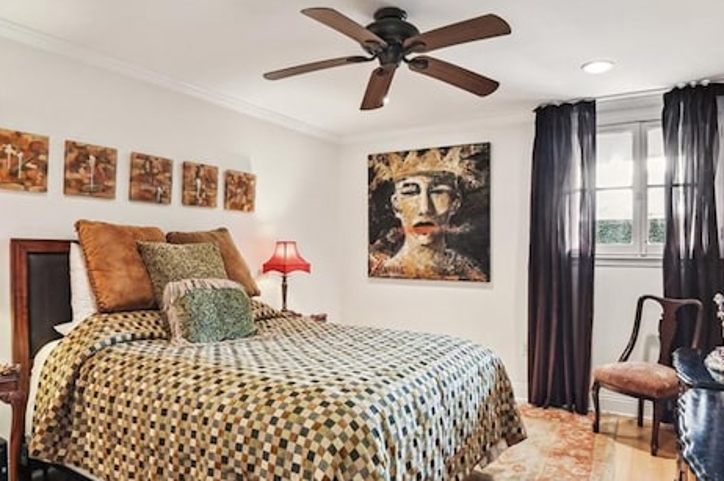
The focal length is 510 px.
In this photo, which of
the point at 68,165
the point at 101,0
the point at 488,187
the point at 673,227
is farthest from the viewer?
the point at 488,187

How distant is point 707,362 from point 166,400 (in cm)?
239

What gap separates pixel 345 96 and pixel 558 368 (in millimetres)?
2774

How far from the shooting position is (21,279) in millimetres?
2805

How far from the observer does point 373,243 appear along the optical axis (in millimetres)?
5279

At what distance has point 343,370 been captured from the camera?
7.01 ft

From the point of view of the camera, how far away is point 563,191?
416 cm

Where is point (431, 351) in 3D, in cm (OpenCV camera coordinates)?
(36, 57, 260)

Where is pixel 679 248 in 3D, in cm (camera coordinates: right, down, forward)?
(228, 6, 370)

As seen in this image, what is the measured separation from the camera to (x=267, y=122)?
4589 mm

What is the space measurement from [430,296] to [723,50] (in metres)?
2.90

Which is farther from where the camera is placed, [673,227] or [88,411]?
[673,227]

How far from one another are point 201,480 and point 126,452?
497 mm

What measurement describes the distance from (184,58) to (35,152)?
3.43 ft

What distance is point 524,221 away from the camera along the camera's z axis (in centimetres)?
450

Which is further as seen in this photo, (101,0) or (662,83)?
(662,83)

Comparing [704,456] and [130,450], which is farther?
[130,450]

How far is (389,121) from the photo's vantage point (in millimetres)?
4798

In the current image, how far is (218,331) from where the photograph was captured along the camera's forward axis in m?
2.81

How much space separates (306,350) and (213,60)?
197cm

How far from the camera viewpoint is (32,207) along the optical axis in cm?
296

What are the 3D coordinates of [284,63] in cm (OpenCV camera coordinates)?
(-50, -113, 335)

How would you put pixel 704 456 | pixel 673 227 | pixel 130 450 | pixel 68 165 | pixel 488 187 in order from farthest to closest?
1. pixel 488 187
2. pixel 673 227
3. pixel 68 165
4. pixel 130 450
5. pixel 704 456
